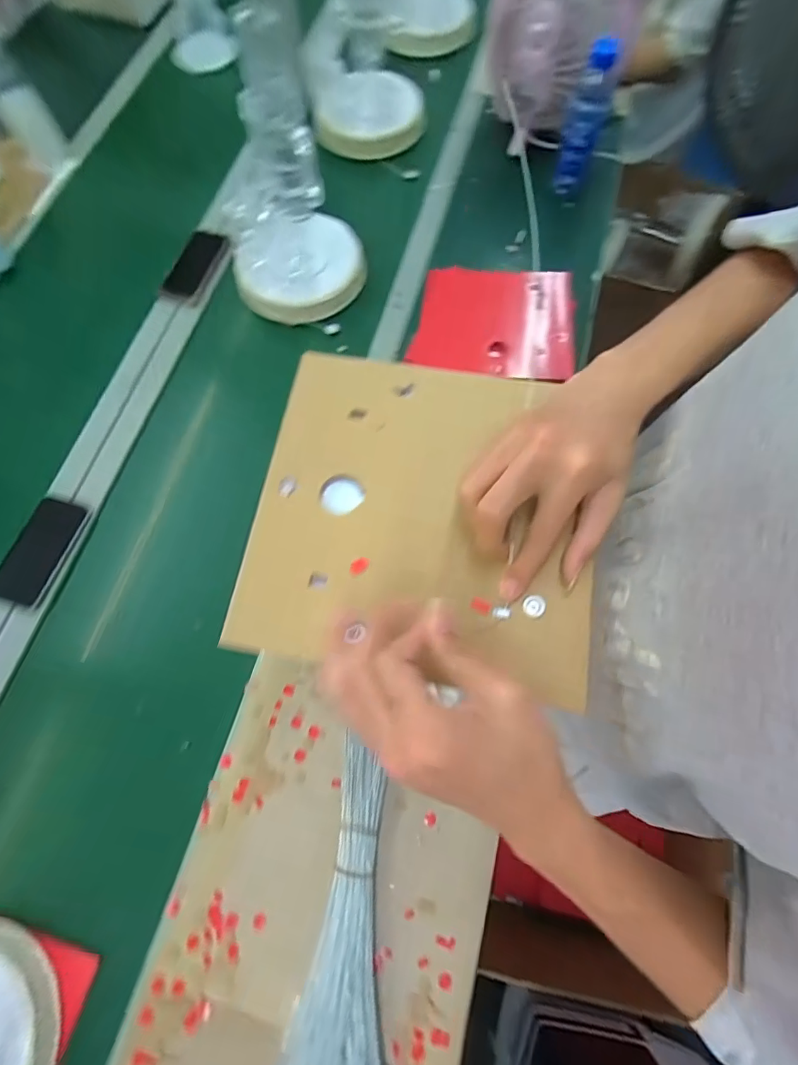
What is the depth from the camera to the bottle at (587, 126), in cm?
79.6
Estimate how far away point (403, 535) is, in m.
0.310
